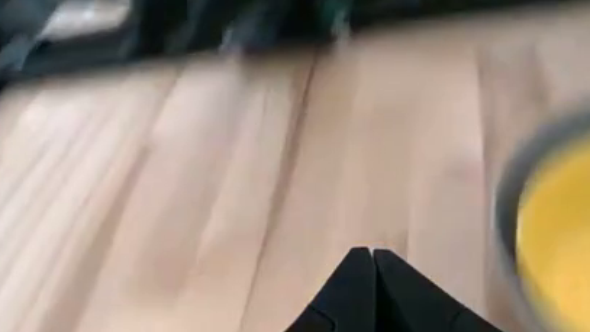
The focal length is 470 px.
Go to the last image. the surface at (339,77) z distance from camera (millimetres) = 473
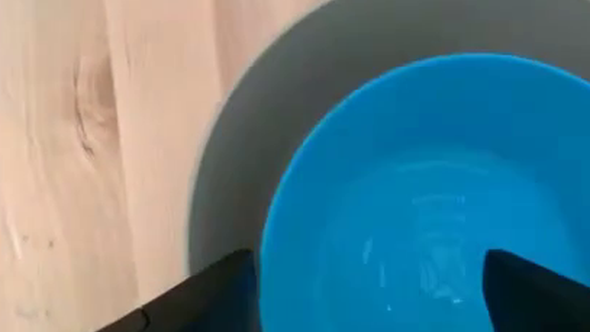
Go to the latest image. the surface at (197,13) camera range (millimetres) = 257
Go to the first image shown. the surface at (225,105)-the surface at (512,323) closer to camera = surface at (512,323)
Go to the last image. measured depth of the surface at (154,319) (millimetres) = 72
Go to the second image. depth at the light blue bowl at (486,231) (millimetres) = 176
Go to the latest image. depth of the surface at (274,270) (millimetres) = 151
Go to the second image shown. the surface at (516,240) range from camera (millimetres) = 174
